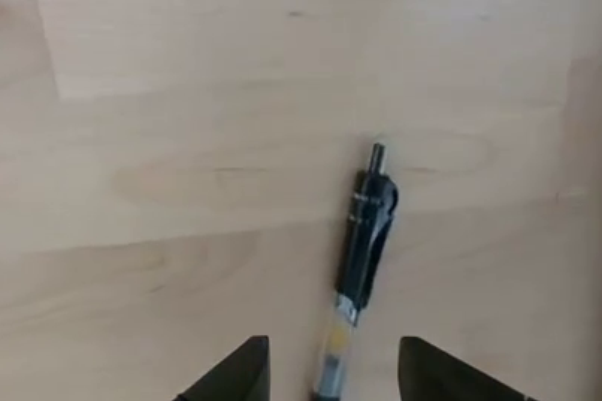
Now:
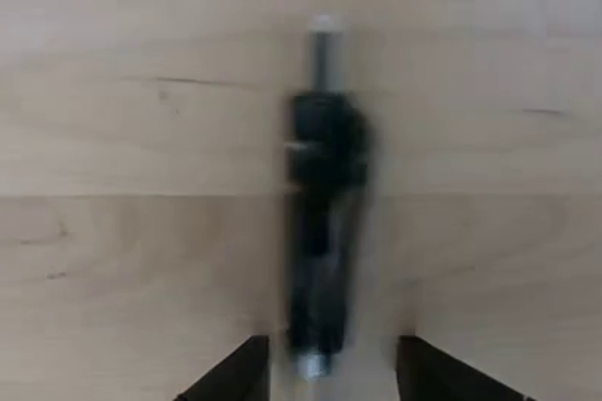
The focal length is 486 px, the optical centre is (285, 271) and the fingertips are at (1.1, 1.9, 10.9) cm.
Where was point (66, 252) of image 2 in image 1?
[162, 274]
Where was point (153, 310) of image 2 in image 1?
[216, 305]
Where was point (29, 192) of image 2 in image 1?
[141, 240]
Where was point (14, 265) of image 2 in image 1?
[127, 285]
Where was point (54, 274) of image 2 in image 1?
[155, 288]
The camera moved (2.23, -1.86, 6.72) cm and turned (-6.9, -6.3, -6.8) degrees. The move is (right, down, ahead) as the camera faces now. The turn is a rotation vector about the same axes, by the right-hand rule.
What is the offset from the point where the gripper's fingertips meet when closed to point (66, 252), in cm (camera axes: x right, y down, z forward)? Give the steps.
In image 1: (162, 274)
Lens distortion: small
Corrected for the turn = (162, 274) rotated by (6.9, 6.3, 6.8) degrees = (221, 205)
Shift in x = 221 - 66 = 155 px
Pixels from centre = 221 - 285 = -64 px
Depth = (focal length * move right - pixels from centre * move ahead) / shift = (486 * 2.23 - (-64) * 6.72) / 155 = (1083.78 - (-430.08)) / 155 = 1513.86 / 155 = 9.8 cm
Right of the camera = (x - centre x) * depth / focal length = (66 - 285) * 9.8 / 486 = -4.4 cm
Down from the camera = (y - centre y) * depth / focal length = (252 - 271) * 9.8 / 486 = -0.4 cm
From the fingertips = (right, down, depth) - fingertips = (-4.4, -0.4, 9.8) - (1.1, 1.9, 10.9) = (-5.5, -2.3, -1.1) cm
If I closed now, would that point be between the fingertips? no
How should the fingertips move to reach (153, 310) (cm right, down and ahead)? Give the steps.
In image 1: (216, 305)
Lens distortion: small
Corrected for the turn = (216, 305) rotated by (6.9, 6.3, 6.8) degrees = (270, 241)
Shift in x = 270 - 153 = 117 px
Pixels from centre = 270 - 285 = -15 px
Depth = (focal length * move right - pixels from centre * move ahead) / shift = (486 * 2.23 - (-15) * 6.72) / 117 = (1083.78 - (-100.8)) / 117 = 1184.58 / 117 = 10.1 cm
Right of the camera = (x - centre x) * depth / focal length = (153 - 285) * 10.1 / 486 = -2.7 cm
Down from the camera = (y - centre y) * depth / focal length = (310 - 271) * 10.1 / 486 = 0.8 cm
From the fingertips = (right, down, depth) - fingertips = (-2.7, 0.8, 10.1) - (1.1, 1.9, 10.9) = (-3.8, -1.1, -0.8) cm
If I closed now, would that point be between the fingertips? maybe
